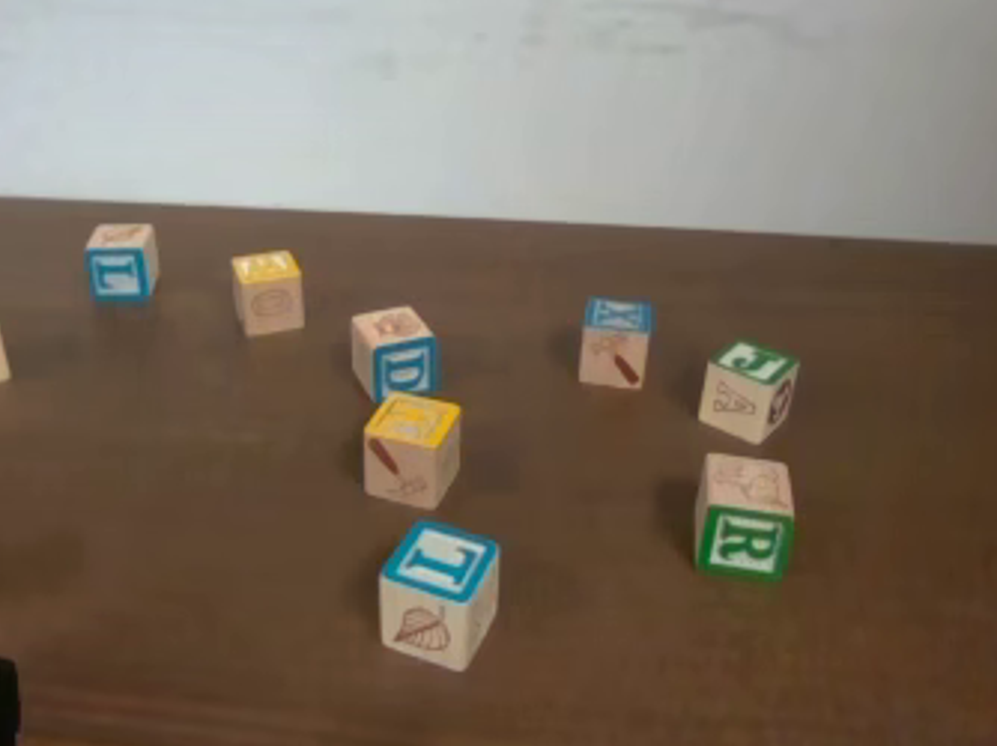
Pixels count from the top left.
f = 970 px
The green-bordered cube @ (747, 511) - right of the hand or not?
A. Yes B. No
A

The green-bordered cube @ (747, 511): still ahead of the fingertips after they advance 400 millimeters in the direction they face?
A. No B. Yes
A

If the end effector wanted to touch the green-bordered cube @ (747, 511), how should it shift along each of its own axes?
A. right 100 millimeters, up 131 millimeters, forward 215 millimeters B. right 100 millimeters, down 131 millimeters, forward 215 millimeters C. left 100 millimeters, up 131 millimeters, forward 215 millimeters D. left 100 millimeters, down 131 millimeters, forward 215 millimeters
B

